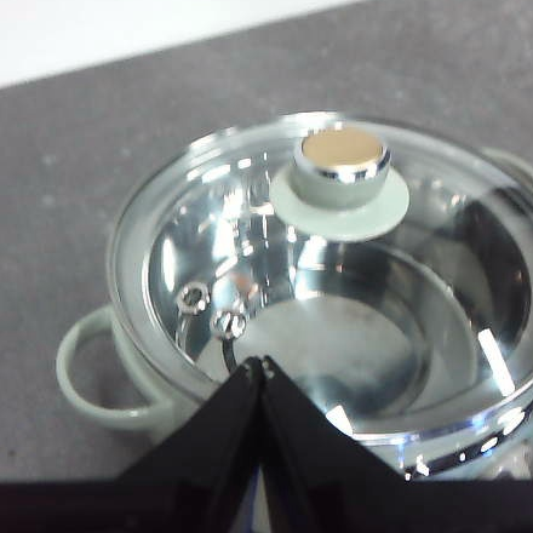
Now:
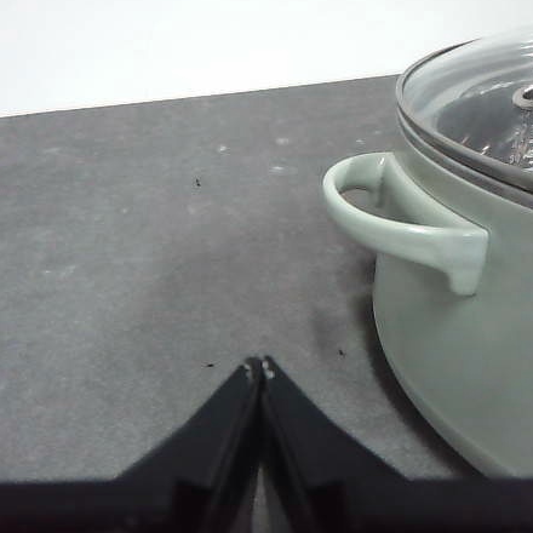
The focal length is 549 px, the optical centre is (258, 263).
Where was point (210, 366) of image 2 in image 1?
[11, 454]
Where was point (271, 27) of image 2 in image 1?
[13, 19]
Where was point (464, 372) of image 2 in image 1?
hidden
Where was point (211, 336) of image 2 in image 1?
[8, 421]
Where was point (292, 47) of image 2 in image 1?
[41, 36]
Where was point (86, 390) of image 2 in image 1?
out of view
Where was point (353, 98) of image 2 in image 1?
[115, 90]
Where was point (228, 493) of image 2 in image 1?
on the gripper
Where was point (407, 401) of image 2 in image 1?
hidden
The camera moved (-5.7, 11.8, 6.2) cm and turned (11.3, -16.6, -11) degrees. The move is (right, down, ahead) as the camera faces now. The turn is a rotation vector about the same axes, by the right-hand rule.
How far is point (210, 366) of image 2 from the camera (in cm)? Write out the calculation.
In image 1: (11, 454)
Lens distortion: small
Without the rotation = (11, 454) rotated by (-11.3, 16.6, 11) degrees = (131, 524)
Shift in y = 524 - 366 = 158 px
Pixels from centre = 524 - 263 = 261 px
Depth = (focal length * move down - pixels from centre * move ahead) / shift = (549 * 11.8 - 261 * 6.2) / 158 = (6478.2 - 1618.2) / 158 = 4860 / 158 = 30.8 cm
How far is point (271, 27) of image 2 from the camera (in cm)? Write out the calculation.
In image 1: (13, 19)
Lens distortion: small
Without the rotation = (13, 19) rotated by (-11.3, 16.6, 11) degrees = (229, 129)
Shift in y = 129 - 27 = 102 px
Pixels from centre = 129 - 263 = -134 px
Depth = (focal length * move down - pixels from centre * move ahead) / shift = (549 * 11.8 - (-134) * 6.2) / 102 = (6478.2 - (-830.8)) / 102 = 7309 / 102 = 71.7 cm
